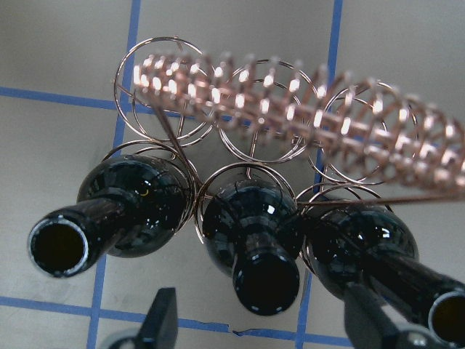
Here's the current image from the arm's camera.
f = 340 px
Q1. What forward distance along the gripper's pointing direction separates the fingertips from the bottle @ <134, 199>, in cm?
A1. 4.6 centimeters

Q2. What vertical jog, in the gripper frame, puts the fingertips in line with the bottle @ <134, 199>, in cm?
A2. 4.0 centimeters up

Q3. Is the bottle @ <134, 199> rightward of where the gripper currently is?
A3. No

